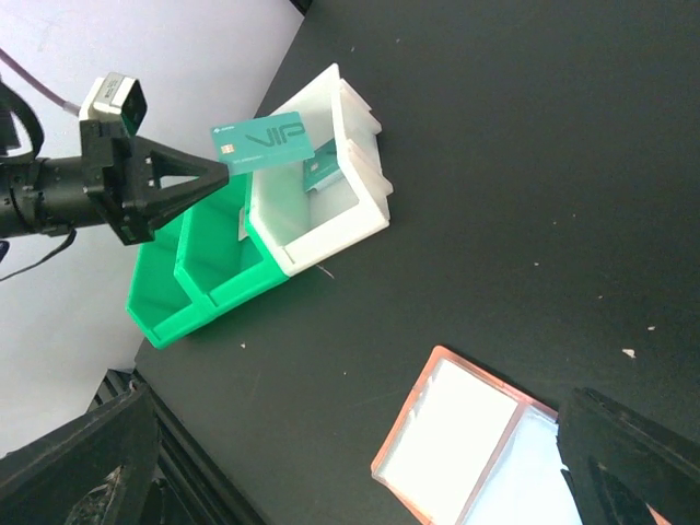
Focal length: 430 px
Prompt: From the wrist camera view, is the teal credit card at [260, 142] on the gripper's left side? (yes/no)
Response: yes

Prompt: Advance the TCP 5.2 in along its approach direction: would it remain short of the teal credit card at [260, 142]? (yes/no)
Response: yes

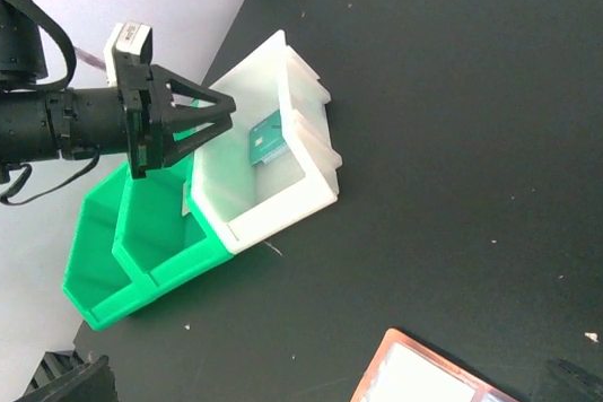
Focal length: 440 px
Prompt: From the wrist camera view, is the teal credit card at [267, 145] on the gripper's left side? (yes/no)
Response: yes

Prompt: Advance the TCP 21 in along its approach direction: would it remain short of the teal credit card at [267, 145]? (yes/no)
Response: no

